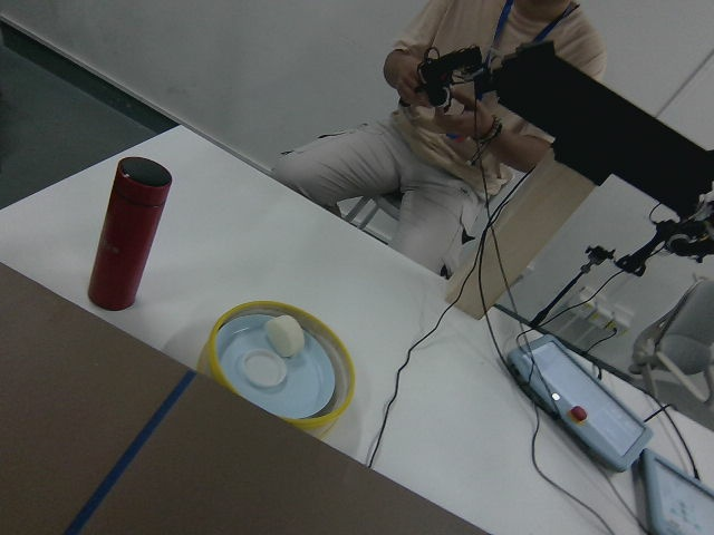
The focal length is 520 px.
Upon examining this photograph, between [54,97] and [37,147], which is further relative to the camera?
[54,97]

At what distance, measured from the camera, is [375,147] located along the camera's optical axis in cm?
144.3

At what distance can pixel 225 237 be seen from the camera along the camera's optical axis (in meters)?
0.957

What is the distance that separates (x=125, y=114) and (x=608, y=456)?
2301 mm

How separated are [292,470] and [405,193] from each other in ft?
3.511

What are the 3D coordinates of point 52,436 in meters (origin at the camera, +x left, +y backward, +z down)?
(0.278, -0.471, 0.152)

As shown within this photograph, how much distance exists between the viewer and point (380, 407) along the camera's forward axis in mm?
815

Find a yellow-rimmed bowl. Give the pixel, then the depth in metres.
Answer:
(344,361), 0.783 metres

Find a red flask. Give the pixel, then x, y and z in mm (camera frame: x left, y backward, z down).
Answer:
[128, 234], at (287, -652, -44)

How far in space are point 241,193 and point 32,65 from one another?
73.39 inches

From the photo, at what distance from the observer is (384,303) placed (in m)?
1.020

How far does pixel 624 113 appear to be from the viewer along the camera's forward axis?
0.915 m

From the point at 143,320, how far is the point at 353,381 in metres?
0.312

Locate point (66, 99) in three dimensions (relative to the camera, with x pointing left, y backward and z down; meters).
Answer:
(1.247, -2.215, -0.730)

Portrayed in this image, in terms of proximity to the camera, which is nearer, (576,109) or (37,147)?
(576,109)

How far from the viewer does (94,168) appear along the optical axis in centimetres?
93.8

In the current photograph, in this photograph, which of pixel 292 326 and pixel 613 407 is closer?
pixel 292 326

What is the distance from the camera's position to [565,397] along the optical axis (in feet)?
3.259

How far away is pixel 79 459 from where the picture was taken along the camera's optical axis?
467 millimetres
